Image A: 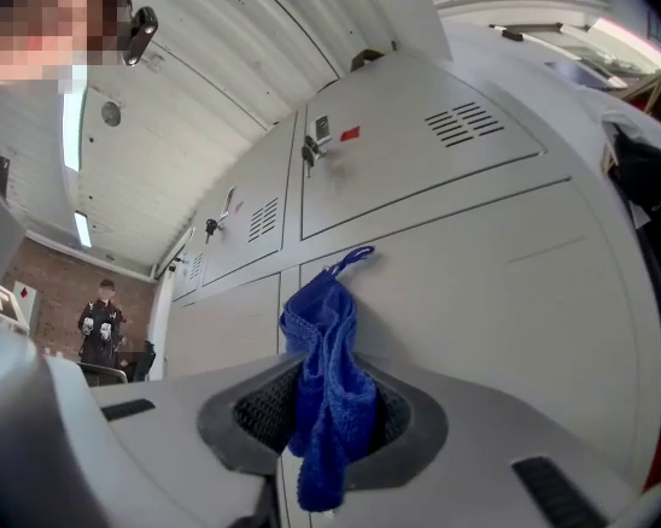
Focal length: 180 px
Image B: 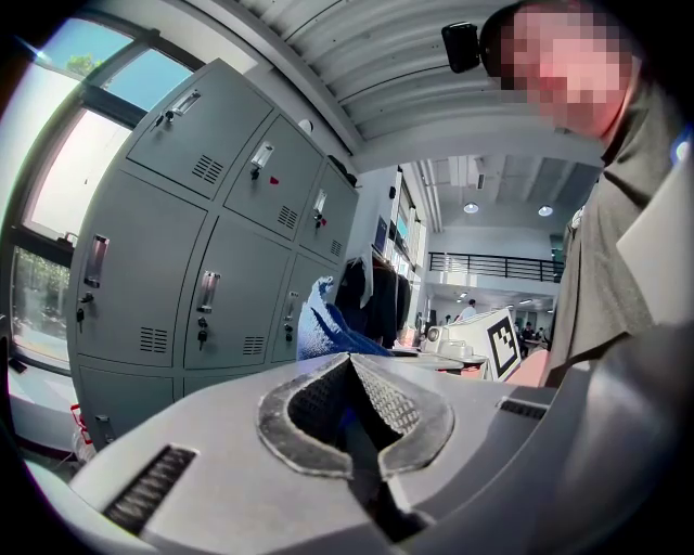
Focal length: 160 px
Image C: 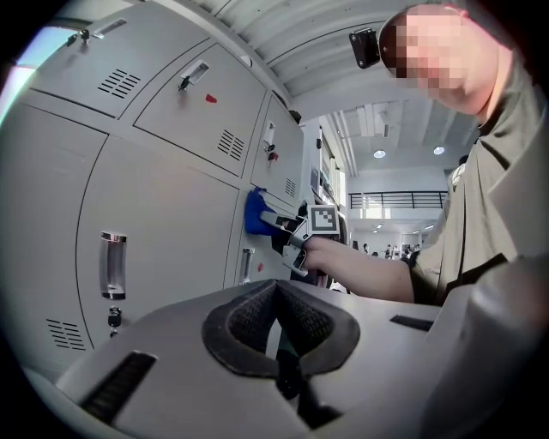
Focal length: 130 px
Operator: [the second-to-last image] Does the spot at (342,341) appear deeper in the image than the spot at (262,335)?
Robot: no
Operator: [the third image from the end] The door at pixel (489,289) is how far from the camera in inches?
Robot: Somewhere near 4 inches.
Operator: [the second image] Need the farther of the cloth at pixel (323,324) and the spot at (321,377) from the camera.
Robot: That's the cloth at pixel (323,324).
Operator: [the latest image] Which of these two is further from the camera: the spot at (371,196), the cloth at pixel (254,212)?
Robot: The spot at (371,196), it's more distant.
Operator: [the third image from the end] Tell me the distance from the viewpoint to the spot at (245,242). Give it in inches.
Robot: It's about 11 inches away.
